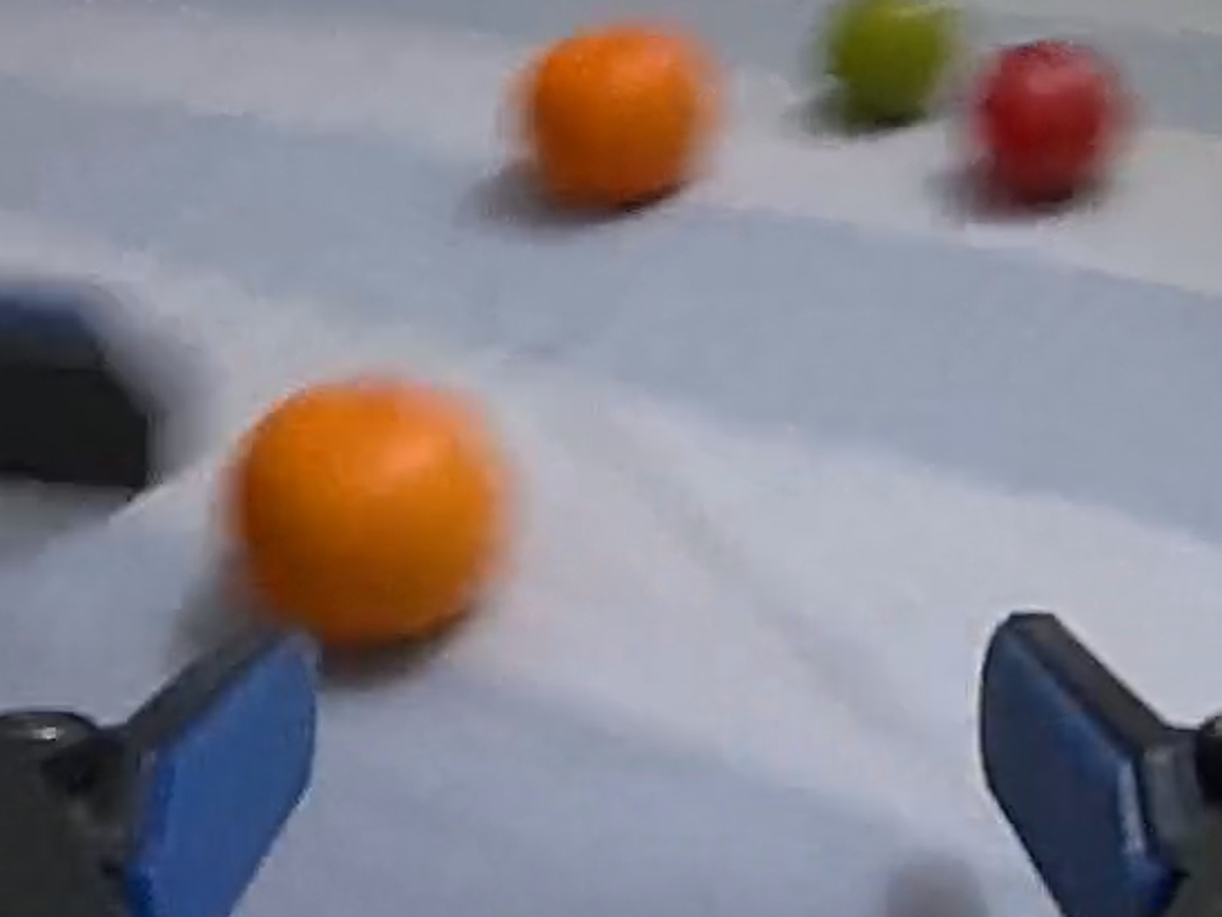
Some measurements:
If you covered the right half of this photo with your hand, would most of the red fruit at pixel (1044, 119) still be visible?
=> no
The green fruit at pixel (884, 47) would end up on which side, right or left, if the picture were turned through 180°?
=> left
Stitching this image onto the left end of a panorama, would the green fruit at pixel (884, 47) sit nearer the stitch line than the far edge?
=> yes
